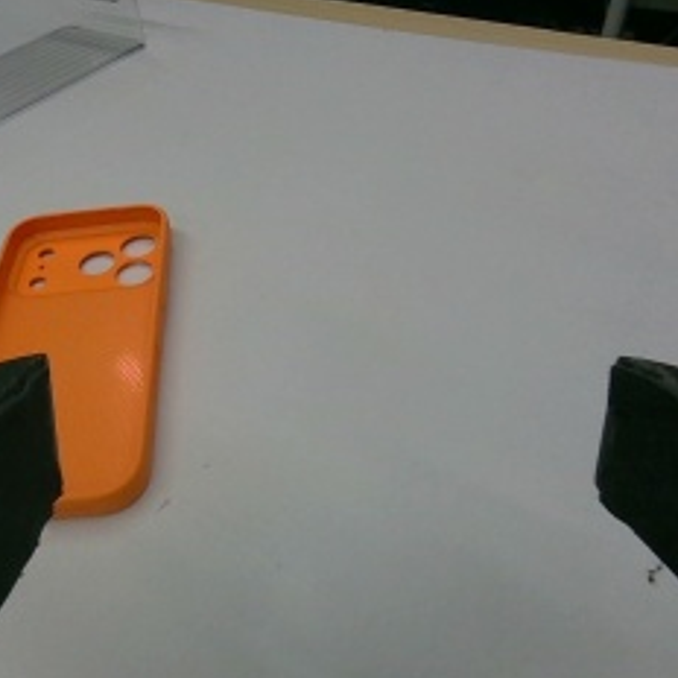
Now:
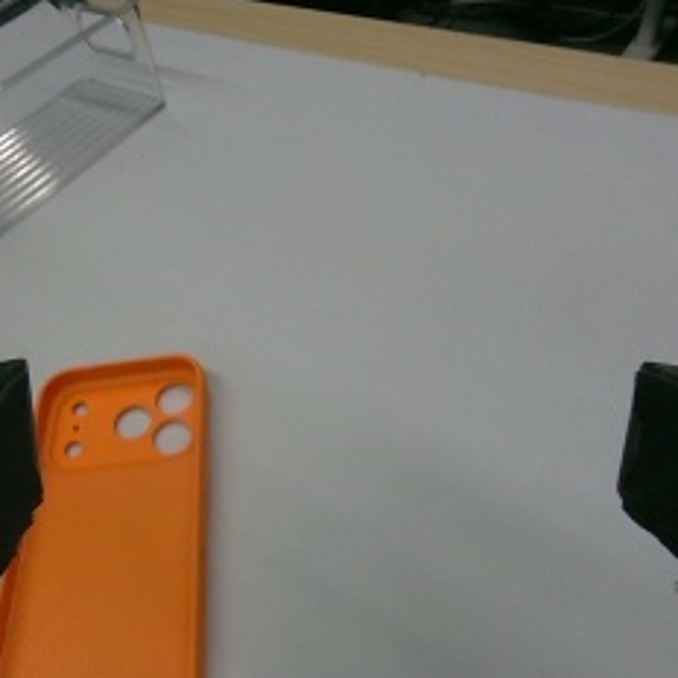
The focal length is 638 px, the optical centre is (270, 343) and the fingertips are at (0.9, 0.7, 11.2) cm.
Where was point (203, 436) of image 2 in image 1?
[163, 272]
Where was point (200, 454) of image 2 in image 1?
[159, 284]
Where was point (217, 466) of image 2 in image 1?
[176, 294]
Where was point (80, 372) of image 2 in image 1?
[49, 219]
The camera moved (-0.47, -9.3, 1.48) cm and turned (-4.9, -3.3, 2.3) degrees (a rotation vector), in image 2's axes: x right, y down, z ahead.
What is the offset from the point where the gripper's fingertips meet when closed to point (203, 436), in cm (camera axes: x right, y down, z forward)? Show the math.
Match in image 1: (163, 272)
Lens distortion: small
Without the rotation = (163, 272) rotated by (4.9, 3.3, -2.3) degrees = (195, 221)
Shift in y = 221 - 436 = -215 px
Pixels from centre = 221 - 343 = -122 px
Depth = (focal length * move down - pixels from centre * move ahead) / shift = (638 * (-9.3) - (-122) * 1.48) / (-215) = (-5933.4 - (-180.56)) / (-215) = -5752.84 / (-215) = 26.8 cm
Right of the camera = (x - centre x) * depth / focal length = (203 - 270) * 26.8 / 638 = -2.8 cm
Down from the camera = (y - centre y) * depth / focal length = (436 - 343) * 26.8 / 638 = 3.9 cm
Offset = (right, down, depth) - fingertips = (-2.8, 3.9, 26.8) - (0.9, 0.7, 11.2) = (-3.7, 3.2, 15.6) cm
Would the fingertips close on that exact spot? no
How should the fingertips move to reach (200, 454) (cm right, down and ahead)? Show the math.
Match in image 1: (159, 284)
Lens distortion: small
Without the rotation = (159, 284) rotated by (4.9, 3.3, -2.3) degrees = (192, 233)
Shift in y = 233 - 454 = -221 px
Pixels from centre = 233 - 343 = -110 px
Depth = (focal length * move down - pixels from centre * move ahead) / shift = (638 * (-9.3) - (-110) * 1.48) / (-221) = (-5933.4 - (-162.8)) / (-221) = -5770.6 / (-221) = 26.1 cm
Right of the camera = (x - centre x) * depth / focal length = (200 - 270) * 26.1 / 638 = -2.9 cm
Down from the camera = (y - centre y) * depth / focal length = (454 - 343) * 26.1 / 638 = 4.5 cm
Offset = (right, down, depth) - fingertips = (-2.9, 4.5, 26.1) - (0.9, 0.7, 11.2) = (-3.8, 3.8, 14.9) cm
Would the fingertips close on that exact spot? no
